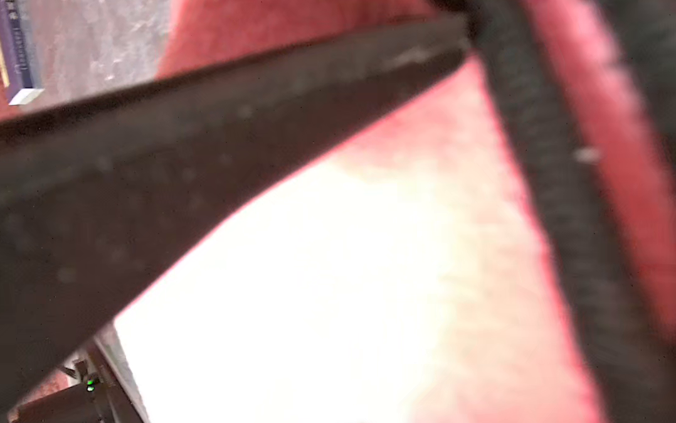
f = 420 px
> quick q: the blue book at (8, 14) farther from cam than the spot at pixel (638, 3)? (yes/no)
yes
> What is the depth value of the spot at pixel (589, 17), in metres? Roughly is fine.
0.06m
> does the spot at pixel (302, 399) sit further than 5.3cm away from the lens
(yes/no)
yes
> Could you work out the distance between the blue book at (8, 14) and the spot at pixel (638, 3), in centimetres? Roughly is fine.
47cm
